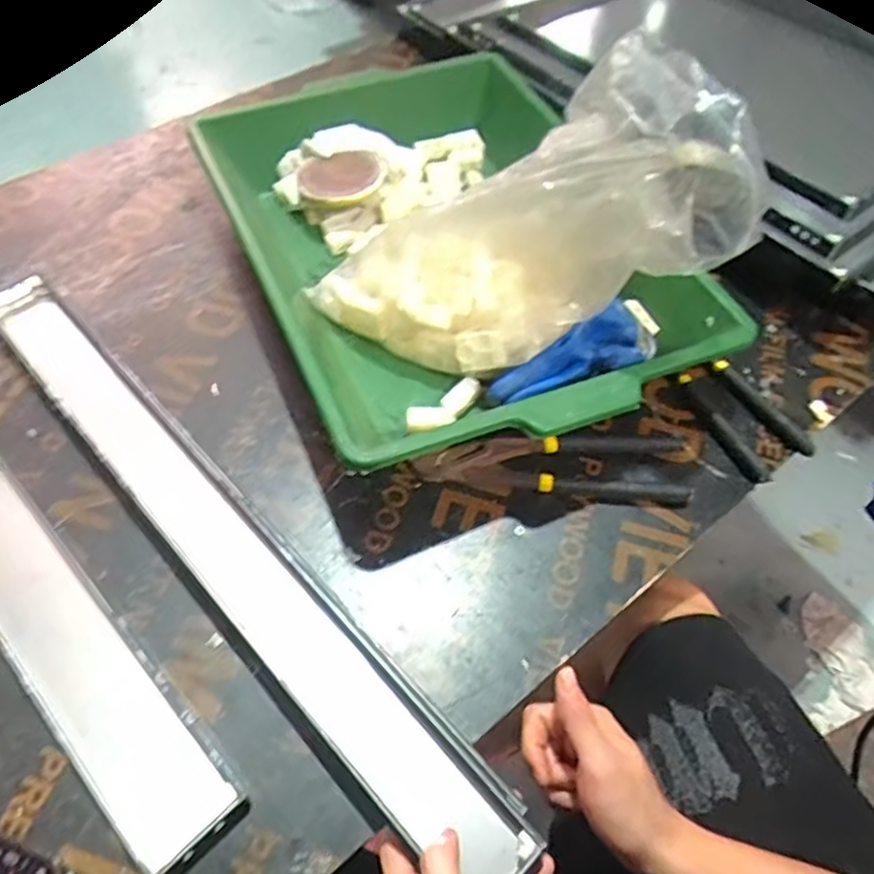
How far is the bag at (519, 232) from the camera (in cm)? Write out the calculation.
Edges: (410, 362), (741, 97)
Real size parallel to the image plane ≈ 35.5 cm
Apparent size = √((741 − 410)² + (362 − 97)²) = 424 px
Focal length ≈ 680 px
Depth = focal length × real size / apparent size = 680 × 35.5 / 424 = 56.9 cm
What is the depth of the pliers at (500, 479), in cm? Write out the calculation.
Edges: (412, 461), (692, 495)
Real size parallel to the image plane ≈ 24.1 cm
Apparent size = √((692 − 412)² + (495 − 461)²) = 282 px
Depth = focal length × real size / apparent size = 680 × 24.1 / 282 = 58.1 cm
